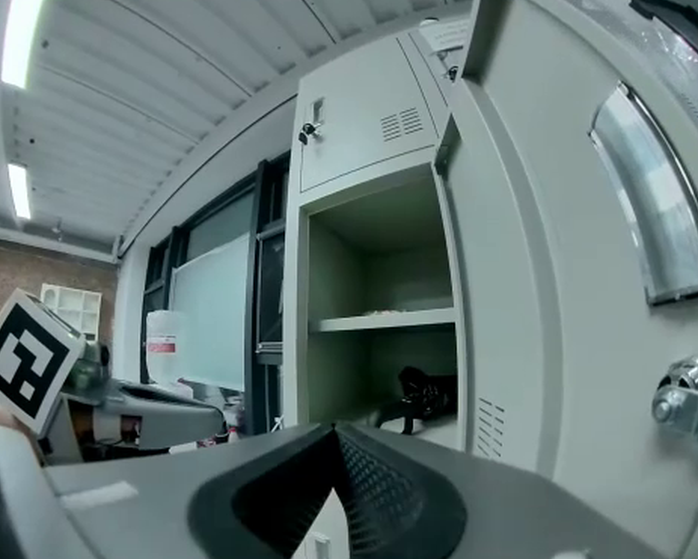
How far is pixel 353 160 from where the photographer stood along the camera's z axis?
374mm

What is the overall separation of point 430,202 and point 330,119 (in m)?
0.262

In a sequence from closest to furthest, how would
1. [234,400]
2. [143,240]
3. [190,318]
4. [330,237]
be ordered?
[330,237] < [234,400] < [190,318] < [143,240]

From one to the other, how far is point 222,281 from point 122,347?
2.218 meters

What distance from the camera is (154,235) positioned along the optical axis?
8.649 ft

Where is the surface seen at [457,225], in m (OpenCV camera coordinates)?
(0.135, -0.070, 0.273)

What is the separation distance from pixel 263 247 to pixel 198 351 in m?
1.243

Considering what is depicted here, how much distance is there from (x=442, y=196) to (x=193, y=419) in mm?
356

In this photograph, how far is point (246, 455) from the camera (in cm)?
5.9

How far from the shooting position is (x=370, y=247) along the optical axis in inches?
26.23

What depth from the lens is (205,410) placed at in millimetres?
142

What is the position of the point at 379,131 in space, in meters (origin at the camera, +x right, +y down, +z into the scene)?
(0.053, -0.253, 0.363)

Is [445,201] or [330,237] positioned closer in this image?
[445,201]

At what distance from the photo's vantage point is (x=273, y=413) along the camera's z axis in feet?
4.198

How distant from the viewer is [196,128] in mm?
1539

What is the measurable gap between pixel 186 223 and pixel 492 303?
3156 mm

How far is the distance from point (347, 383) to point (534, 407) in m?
0.450

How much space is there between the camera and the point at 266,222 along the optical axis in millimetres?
1592

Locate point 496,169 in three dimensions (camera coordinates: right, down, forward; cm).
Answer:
(11.4, -8.8, 15.6)

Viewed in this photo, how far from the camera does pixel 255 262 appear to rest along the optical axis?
4.743ft

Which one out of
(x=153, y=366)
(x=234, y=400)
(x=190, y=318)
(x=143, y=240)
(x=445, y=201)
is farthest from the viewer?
(x=143, y=240)

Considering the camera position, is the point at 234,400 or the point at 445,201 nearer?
the point at 445,201

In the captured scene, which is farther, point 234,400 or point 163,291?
point 163,291
